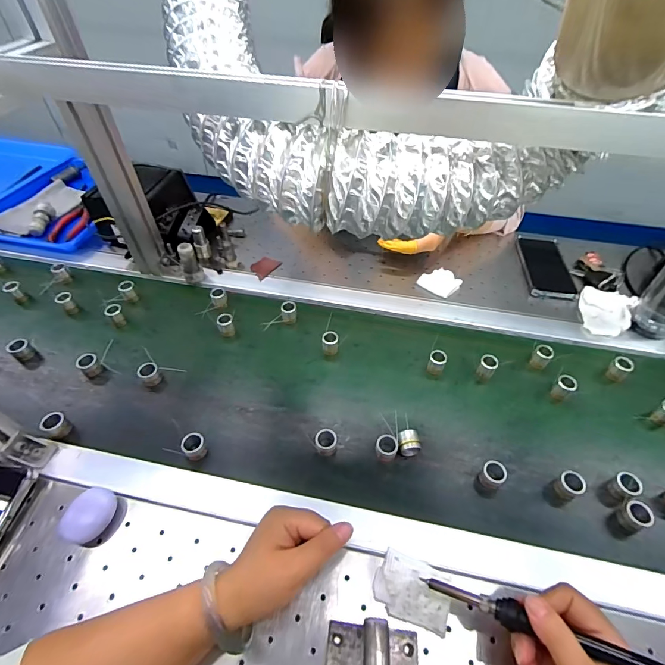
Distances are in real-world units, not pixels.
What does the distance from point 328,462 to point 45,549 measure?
0.980 ft

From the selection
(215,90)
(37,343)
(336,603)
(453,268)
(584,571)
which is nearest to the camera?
(336,603)

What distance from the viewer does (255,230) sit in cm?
74.1

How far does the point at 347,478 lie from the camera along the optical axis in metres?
0.446

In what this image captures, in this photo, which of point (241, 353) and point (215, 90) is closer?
point (241, 353)

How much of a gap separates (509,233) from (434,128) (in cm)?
25.9

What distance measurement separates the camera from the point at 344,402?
50.8 centimetres

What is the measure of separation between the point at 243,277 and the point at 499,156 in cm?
47.1

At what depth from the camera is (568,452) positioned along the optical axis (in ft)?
1.537

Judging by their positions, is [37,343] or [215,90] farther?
[215,90]

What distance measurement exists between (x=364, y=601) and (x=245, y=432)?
0.221 metres

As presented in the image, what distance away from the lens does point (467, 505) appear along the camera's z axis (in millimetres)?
429

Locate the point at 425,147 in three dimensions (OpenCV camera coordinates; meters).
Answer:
(0.069, -0.138, 0.273)

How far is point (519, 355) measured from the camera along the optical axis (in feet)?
1.825

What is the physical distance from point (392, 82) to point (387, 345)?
17.68 inches

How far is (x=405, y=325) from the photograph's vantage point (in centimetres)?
58.3

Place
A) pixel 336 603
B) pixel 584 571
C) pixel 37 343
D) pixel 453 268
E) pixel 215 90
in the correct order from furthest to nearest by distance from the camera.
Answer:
pixel 215 90 > pixel 453 268 > pixel 37 343 > pixel 584 571 > pixel 336 603

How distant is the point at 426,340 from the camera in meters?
0.562

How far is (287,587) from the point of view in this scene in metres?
0.310

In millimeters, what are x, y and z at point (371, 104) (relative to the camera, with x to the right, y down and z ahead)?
(69, -405, 651)

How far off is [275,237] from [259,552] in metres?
0.546

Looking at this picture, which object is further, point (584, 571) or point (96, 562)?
point (584, 571)

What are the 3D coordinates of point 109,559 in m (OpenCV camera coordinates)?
(-0.224, 0.227, 0.391)
